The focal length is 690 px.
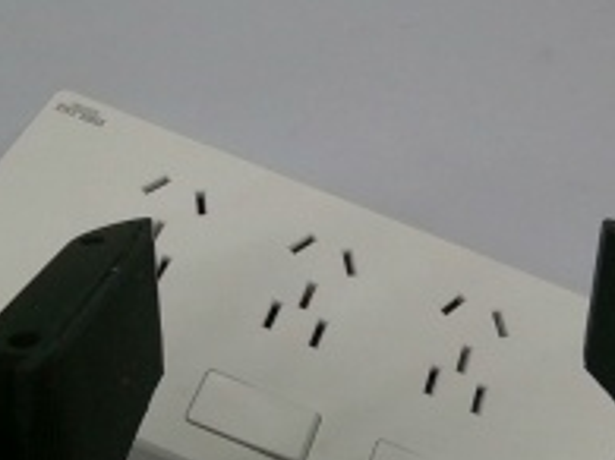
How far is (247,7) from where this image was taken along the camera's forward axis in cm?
27.2

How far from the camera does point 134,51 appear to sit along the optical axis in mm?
252

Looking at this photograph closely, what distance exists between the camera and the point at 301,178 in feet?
0.760

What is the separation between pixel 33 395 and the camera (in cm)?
6.9

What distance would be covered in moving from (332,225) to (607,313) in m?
0.100

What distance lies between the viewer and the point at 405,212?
0.752 ft

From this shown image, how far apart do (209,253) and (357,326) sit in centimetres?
4.4

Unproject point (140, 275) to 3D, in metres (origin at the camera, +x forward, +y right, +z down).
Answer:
(0.096, -0.023, 0.006)

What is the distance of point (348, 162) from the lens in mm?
238

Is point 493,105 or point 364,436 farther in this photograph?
point 493,105

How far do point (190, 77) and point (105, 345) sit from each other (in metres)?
0.181

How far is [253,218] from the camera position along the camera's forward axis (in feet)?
0.625

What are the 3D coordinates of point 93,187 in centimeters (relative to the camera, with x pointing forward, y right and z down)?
(19.0, -5.8, -1.1)

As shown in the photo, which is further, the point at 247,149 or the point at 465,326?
the point at 247,149

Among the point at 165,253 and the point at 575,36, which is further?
the point at 575,36

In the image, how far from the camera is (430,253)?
19.1 centimetres

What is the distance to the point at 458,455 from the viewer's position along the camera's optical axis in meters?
0.161

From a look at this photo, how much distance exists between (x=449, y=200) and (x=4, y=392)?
0.604 ft

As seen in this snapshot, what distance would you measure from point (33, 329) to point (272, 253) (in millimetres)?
112

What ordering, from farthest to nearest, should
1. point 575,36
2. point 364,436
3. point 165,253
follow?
point 575,36
point 165,253
point 364,436

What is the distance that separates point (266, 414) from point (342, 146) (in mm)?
111

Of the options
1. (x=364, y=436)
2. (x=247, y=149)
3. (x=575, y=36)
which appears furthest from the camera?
(x=575, y=36)

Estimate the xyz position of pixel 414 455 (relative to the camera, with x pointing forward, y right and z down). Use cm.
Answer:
(15.9, 2.5, 5.3)
